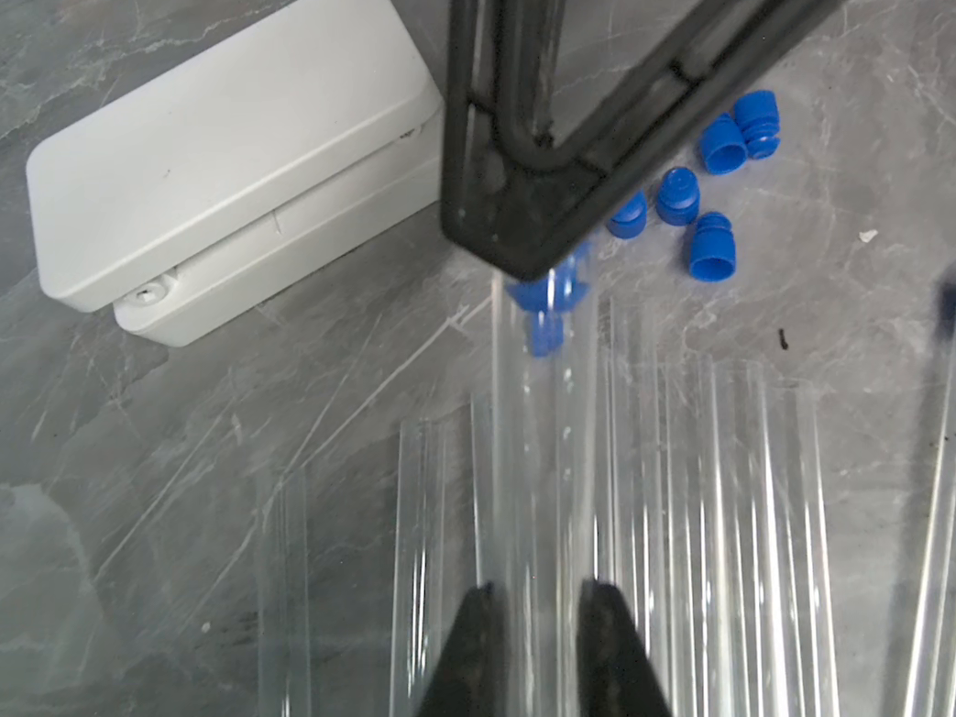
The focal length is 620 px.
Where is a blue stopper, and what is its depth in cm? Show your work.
Location: (714, 239)
Endpoints: (712, 212), (712, 281)
Size in the image = 281 - 212 = 69 px
Real size ≈ 2.3 cm
Distance from the camera = focal length * real size / size in the image = 620 * 2.3 / 69 = 20.7 cm
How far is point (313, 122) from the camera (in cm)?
20.1
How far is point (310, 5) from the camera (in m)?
0.22
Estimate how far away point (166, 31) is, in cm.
31.0
